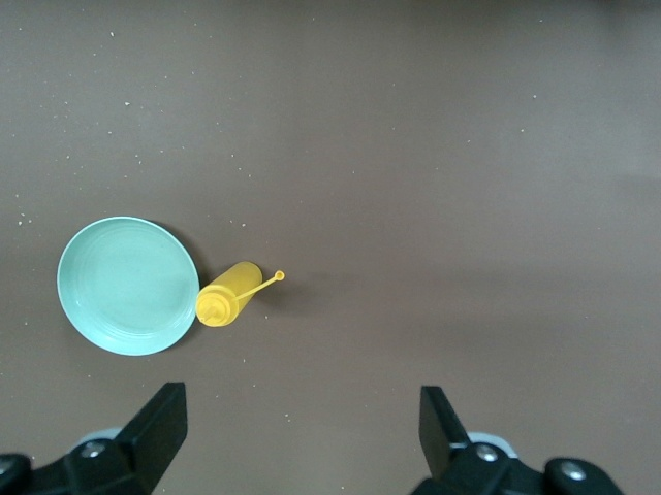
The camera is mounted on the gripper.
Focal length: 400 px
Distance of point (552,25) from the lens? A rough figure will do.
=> 51 centimeters.
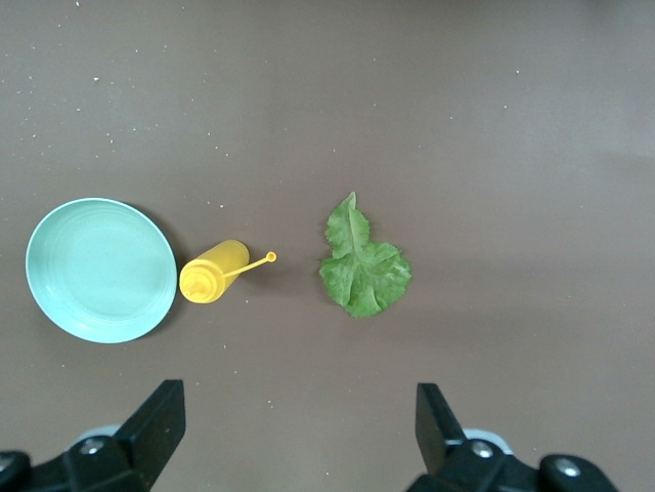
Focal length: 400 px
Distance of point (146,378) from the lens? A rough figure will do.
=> 58 centimeters.
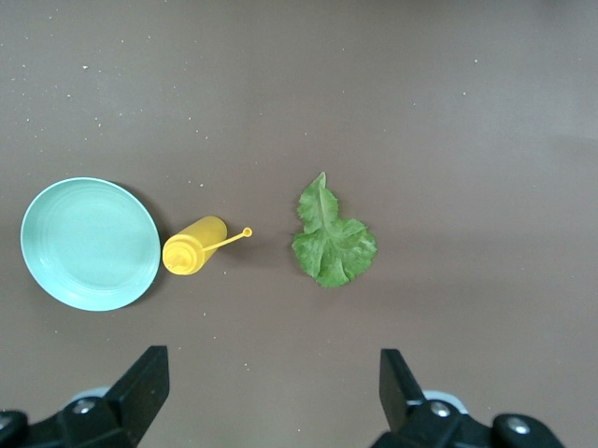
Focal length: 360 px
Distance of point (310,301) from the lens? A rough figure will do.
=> 56 centimeters.
